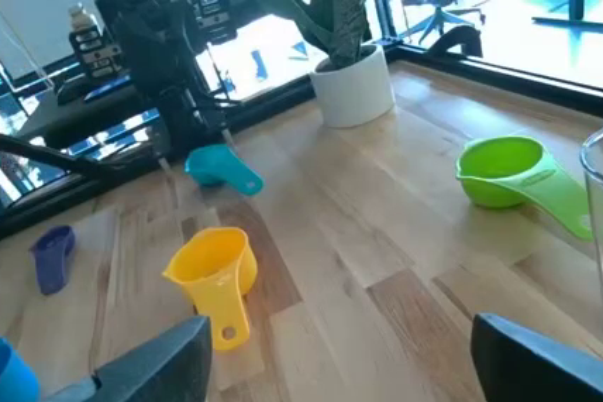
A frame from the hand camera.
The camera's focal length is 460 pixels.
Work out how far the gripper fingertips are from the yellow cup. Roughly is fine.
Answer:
30 centimetres.
